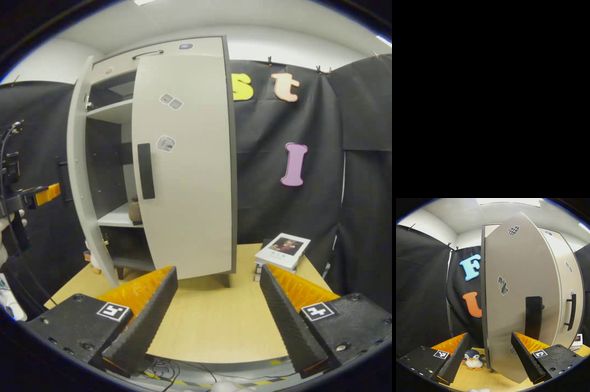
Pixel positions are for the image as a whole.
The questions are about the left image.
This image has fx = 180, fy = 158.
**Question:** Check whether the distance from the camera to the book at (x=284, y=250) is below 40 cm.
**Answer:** No.

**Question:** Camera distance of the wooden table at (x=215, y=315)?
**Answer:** ~44.7 cm.

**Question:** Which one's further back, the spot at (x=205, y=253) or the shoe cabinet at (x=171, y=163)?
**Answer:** The spot at (x=205, y=253).

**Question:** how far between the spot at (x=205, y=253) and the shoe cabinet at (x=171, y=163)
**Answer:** ~31.2 cm.

